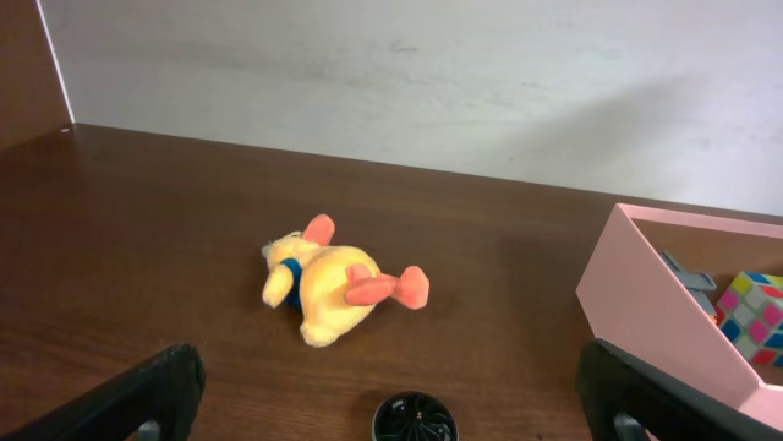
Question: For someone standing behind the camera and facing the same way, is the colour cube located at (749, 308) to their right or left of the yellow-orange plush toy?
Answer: right

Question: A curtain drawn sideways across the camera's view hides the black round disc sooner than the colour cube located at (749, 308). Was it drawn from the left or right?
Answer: left

